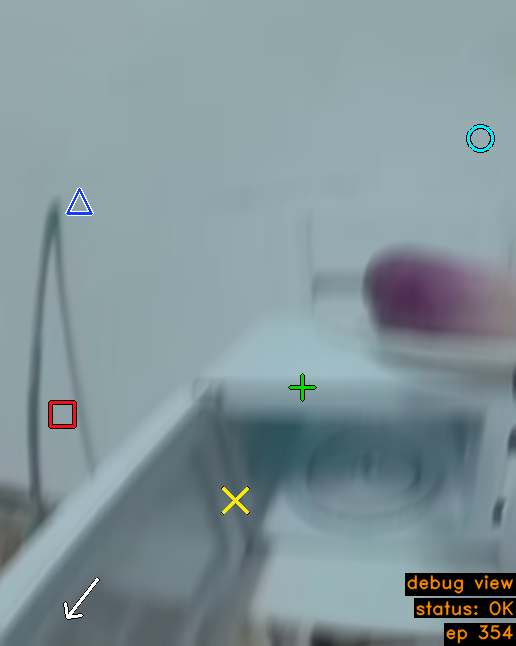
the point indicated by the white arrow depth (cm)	17
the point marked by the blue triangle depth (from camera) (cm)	78
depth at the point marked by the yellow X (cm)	41
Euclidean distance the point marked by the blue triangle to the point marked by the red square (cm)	56
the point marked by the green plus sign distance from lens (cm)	35
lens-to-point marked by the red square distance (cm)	98
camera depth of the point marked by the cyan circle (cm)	51
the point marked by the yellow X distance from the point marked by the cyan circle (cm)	66
